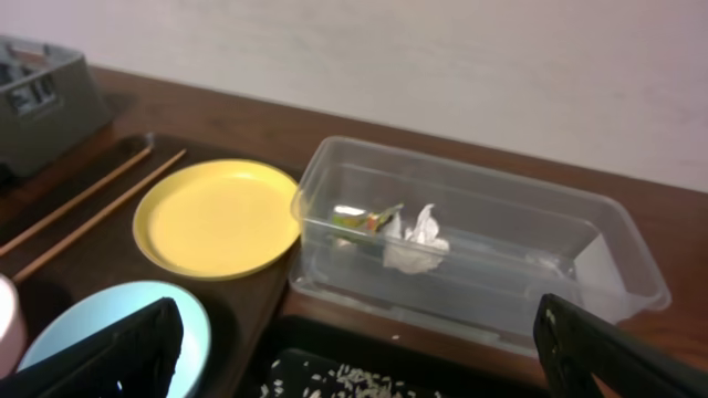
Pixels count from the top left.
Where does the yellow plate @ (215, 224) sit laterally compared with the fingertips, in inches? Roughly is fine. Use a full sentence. The side-to-side move that centers the gripper on the yellow plate @ (215, 224) is 6 in left.
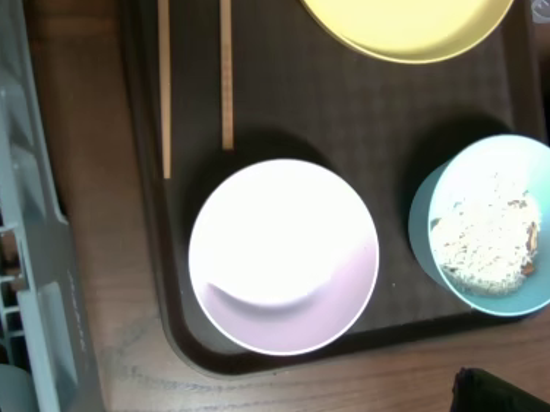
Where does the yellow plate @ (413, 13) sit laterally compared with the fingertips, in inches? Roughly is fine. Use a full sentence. The side-to-side move that centers the gripper on the yellow plate @ (413, 13) is 6 in right.
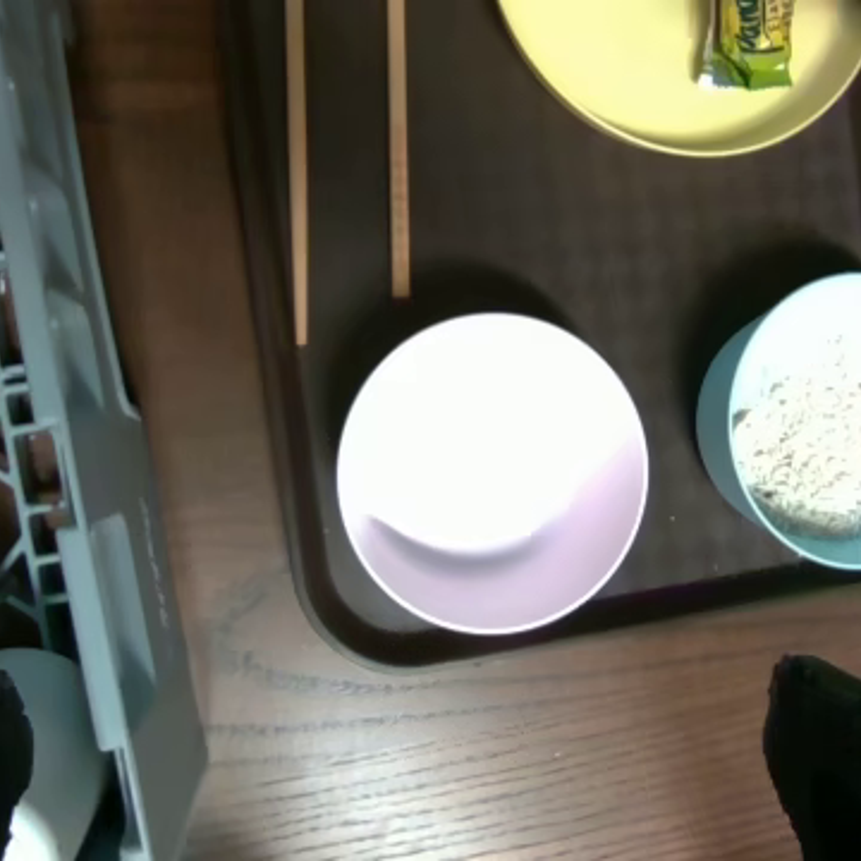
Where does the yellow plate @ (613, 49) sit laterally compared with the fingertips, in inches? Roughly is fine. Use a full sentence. The side-to-side move that centers the gripper on the yellow plate @ (613, 49) is 4 in right.
